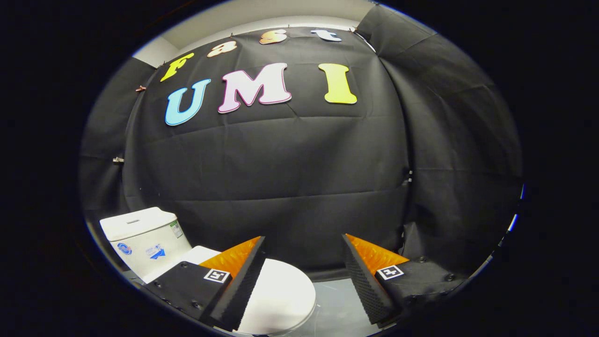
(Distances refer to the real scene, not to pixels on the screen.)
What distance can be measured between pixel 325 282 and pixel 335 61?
1.41 m

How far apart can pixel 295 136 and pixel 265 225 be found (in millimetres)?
463

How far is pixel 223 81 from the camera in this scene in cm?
60.0

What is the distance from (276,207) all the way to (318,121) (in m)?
0.46

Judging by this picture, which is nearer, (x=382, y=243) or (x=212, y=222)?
(x=212, y=222)

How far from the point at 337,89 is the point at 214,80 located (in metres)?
0.69

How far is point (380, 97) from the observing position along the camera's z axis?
0.63 meters

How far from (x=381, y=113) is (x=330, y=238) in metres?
0.75

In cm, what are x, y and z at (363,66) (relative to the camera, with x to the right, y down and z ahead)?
(35.3, -72.7, 62.2)

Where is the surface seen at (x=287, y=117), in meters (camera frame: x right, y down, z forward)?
(-0.071, -0.285, 0.625)

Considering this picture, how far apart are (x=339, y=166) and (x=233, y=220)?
0.55 meters

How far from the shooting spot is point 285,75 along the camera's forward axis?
61.4 cm

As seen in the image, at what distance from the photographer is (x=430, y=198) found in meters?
0.51

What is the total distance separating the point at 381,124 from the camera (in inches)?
25.27

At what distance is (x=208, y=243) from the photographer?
620 millimetres

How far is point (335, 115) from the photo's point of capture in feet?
2.08

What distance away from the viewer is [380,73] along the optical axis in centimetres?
61.2

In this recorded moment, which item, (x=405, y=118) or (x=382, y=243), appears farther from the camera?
(x=382, y=243)

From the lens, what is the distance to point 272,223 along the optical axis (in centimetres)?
63.5

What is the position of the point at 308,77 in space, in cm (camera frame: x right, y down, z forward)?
(2.6, -55.7, 62.0)
